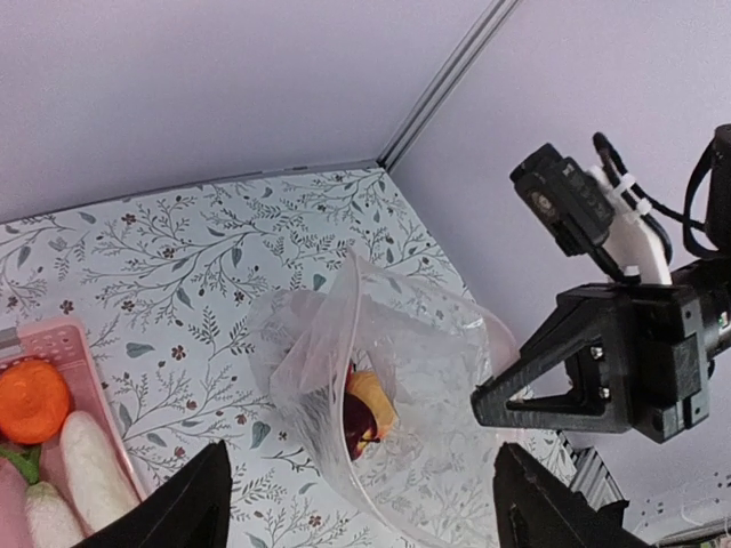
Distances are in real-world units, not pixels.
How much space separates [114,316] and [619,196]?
461mm

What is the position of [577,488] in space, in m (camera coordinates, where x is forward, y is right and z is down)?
(0.546, 0.385, 0.391)

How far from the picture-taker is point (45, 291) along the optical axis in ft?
1.115

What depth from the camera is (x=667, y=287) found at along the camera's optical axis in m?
0.139

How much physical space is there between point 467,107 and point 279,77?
0.358 metres

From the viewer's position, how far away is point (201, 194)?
0.522 metres

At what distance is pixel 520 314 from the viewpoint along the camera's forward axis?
67.7cm

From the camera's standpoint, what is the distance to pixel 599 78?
0.470m

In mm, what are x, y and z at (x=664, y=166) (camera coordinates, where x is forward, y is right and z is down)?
(435, 440, -150)

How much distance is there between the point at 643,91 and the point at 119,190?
2.507 ft

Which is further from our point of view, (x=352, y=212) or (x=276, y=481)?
(x=352, y=212)

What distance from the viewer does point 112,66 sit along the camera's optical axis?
1.016 ft

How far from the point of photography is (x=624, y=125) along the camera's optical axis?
18.28 inches

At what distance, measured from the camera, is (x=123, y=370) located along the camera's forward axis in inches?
13.72

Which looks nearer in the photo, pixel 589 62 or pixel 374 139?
pixel 589 62

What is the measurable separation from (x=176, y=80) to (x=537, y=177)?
1.331 ft

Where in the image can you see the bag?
[433, 457]

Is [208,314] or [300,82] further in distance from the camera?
[300,82]
